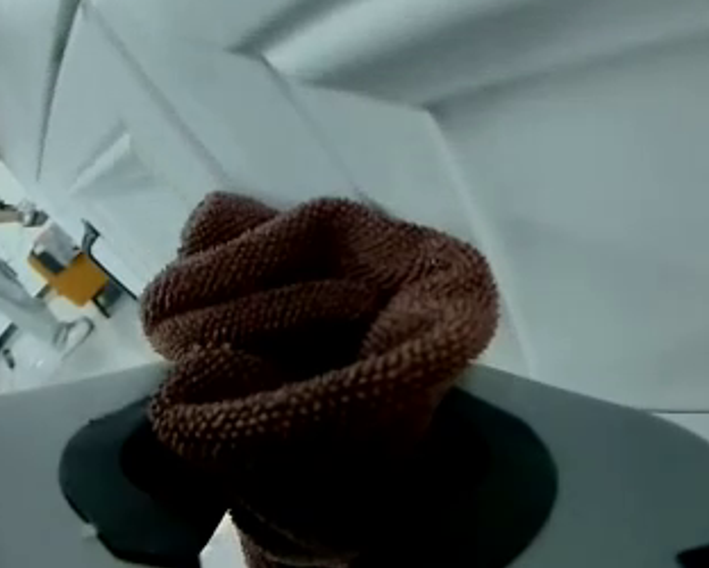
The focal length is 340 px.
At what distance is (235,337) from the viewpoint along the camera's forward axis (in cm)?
7.5

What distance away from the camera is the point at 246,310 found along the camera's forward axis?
7.7 cm

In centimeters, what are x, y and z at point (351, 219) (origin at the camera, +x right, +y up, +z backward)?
(-0.1, 1.4, -7.7)

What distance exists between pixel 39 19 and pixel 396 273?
4.67 inches

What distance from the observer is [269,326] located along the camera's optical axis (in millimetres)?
76

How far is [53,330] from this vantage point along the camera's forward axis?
162.4 centimetres

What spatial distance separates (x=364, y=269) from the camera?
0.078 metres

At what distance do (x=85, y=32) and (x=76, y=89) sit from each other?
3.5cm

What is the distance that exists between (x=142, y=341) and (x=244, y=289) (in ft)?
5.193

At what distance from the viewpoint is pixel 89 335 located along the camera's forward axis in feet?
5.586

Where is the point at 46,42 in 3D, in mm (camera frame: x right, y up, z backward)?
(-91, 65, -59)

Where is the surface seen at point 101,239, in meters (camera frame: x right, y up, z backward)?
(-0.233, 0.028, -0.270)

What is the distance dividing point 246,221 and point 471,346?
0.210 feet

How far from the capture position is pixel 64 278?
1477mm

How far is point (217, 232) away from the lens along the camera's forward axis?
0.292 feet

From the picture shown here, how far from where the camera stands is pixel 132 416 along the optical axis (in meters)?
0.063
